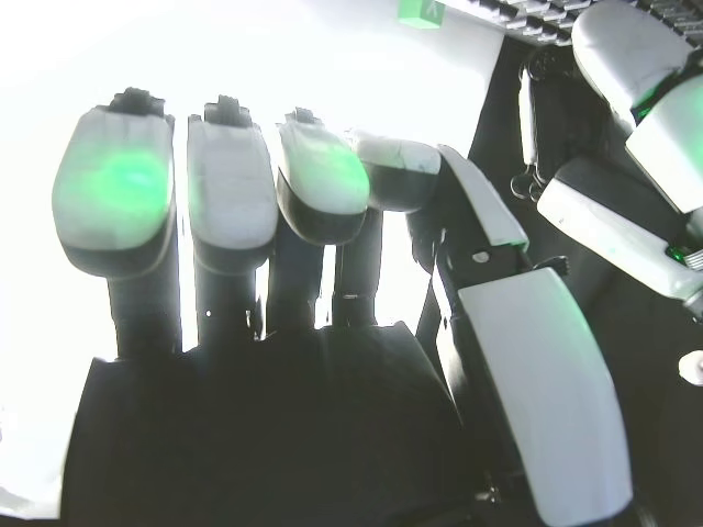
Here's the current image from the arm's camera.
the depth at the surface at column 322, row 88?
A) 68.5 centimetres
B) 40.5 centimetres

B

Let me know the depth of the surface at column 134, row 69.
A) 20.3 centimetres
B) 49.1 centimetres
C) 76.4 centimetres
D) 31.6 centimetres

D

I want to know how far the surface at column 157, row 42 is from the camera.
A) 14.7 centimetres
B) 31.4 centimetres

B

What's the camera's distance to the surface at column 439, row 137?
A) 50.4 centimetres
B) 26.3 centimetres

A

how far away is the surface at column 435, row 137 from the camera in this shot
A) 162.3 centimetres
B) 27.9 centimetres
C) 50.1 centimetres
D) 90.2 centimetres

C

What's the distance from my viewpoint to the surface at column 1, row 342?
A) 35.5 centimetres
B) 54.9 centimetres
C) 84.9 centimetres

A

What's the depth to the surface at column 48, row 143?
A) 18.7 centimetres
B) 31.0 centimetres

B

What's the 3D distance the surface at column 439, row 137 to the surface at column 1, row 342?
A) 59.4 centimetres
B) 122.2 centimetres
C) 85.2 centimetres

A

